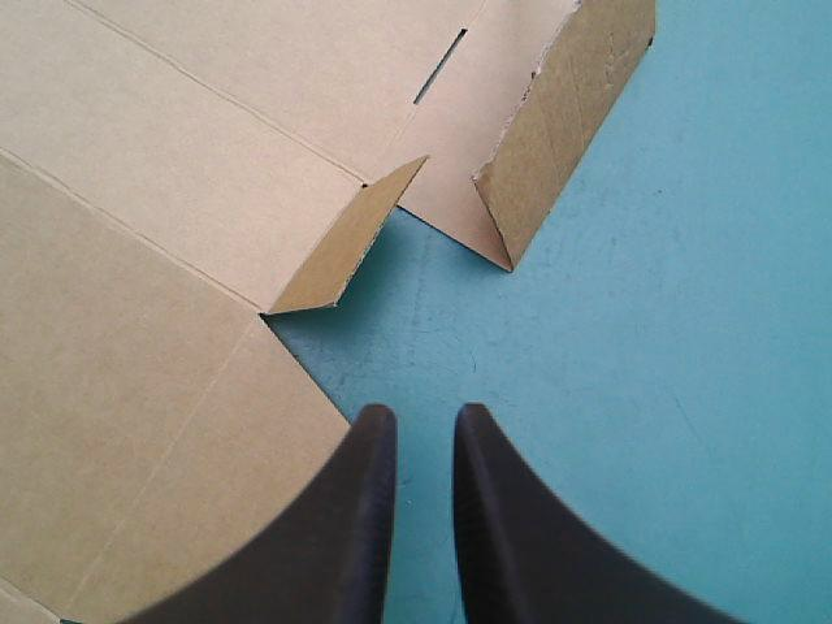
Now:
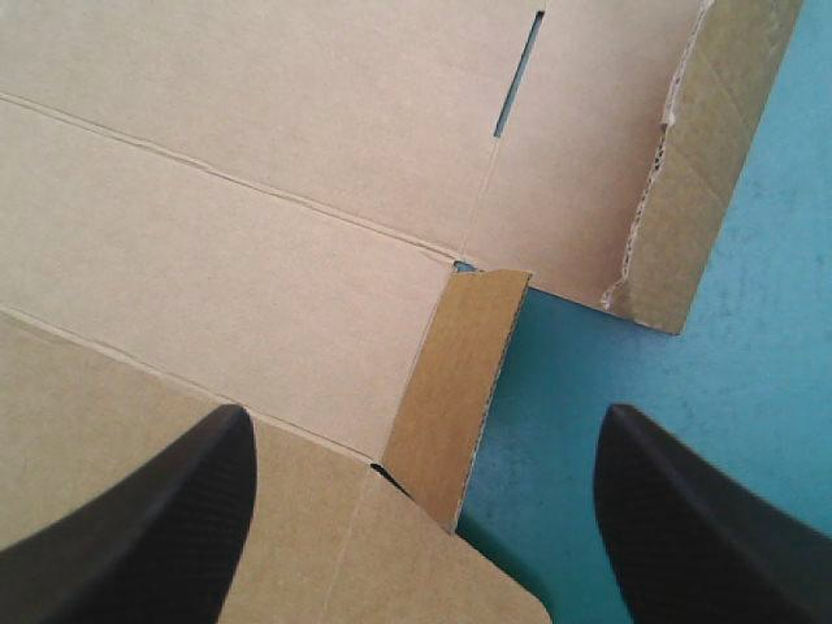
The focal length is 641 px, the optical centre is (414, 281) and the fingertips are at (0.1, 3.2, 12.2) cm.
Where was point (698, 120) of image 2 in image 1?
[554, 89]
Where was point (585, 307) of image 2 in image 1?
[453, 239]
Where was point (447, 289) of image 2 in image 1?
[353, 200]
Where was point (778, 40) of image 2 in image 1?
[612, 82]
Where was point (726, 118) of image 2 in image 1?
[571, 107]
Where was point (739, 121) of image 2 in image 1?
[579, 119]
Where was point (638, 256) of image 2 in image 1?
[502, 154]
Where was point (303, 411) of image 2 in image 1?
[212, 263]
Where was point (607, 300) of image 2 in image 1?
[476, 175]
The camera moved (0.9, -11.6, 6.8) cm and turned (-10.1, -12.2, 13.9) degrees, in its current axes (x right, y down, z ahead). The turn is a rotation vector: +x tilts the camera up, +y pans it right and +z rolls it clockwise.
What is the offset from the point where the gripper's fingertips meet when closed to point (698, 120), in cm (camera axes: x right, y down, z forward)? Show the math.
In image 1: (554, 89)
Lens distortion: small
With the camera's turn undone = (554, 89) rotated by (10.1, 12.2, -13.9) degrees = (648, -112)
Parallax in y = -112 - 120 = -232 px
Pixels from centre = -112 - 281 = -393 px
Depth = (focal length · move down - pixels from centre · move ahead) / parallax = (641 · (-11.6) - (-393) · 6.8) / (-232) = (-7435.6 - (-2672.4)) / (-232) = -4763.2 / (-232) = 20.5 cm
Right of the camera = (x - centre x) · depth / focal length = (698 - 414) · 20.5 / 641 = 9.1 cm
Down from the camera = (y - centre y) · depth / focal length = (120 - 281) · 20.5 / 641 = -5.1 cm
From the fingertips = (right, down, depth) - fingertips = (9.1, -5.1, 20.5) - (0.1, 3.2, 12.2) = (9.0, -8.3, 8.3) cm
Between the fingers? no
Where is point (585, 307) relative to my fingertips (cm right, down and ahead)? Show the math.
In image 1: (453, 239)
Lens distortion: small
With the camera's turn undone = (453, 239) rotated by (10.1, 12.2, -13.9) degrees = (570, 94)
Parallax in y = 94 - 307 = -213 px
Pixels from centre = 94 - 281 = -187 px
Depth = (focal length · move down - pixels from centre · move ahead) / parallax = (641 · (-11.6) - (-187) · 6.8) / (-213) = (-7435.6 - (-1271.6)) / (-213) = -6164 / (-213) = 28.9 cm
Right of the camera = (x - centre x) · depth / focal length = (585 - 414) · 28.9 / 641 = 7.7 cm
Down from the camera = (y - centre y) · depth / focal length = (307 - 281) · 28.9 / 641 = 1.2 cm
From the fingertips = (right, down, depth) - fingertips = (7.7, 1.2, 28.9) - (0.1, 3.2, 12.2) = (7.6, -2.0, 16.7) cm
Between the fingers? no
